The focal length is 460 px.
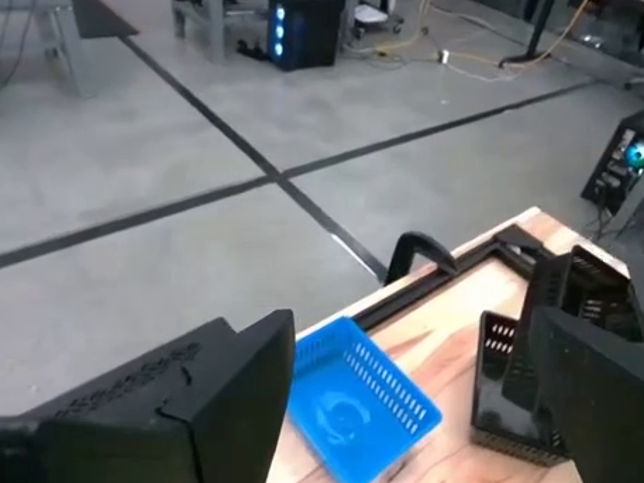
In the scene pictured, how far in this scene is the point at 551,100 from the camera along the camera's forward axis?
12.279 ft

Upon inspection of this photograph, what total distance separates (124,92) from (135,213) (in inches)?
48.24

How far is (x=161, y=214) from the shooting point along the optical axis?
2058 mm

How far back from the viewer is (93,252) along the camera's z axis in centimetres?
184.6

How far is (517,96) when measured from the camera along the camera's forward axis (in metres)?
3.697

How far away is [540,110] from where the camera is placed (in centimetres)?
354.2

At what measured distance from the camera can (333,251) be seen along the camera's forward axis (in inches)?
78.30

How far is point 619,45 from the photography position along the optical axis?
4228 millimetres

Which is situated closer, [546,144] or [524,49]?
[546,144]

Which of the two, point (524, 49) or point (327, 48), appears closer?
point (327, 48)

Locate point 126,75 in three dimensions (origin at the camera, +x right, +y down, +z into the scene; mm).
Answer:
(-1246, -1067, 3079)

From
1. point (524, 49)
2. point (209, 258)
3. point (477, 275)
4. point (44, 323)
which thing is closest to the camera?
point (477, 275)

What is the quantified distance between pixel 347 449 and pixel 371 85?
336.4 cm

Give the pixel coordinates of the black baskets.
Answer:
(515, 386)

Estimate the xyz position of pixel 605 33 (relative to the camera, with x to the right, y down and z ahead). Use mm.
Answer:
(2834, -2097, 4296)

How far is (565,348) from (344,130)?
9.425 ft

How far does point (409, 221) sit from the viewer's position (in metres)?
2.228

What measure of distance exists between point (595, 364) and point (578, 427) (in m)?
0.015
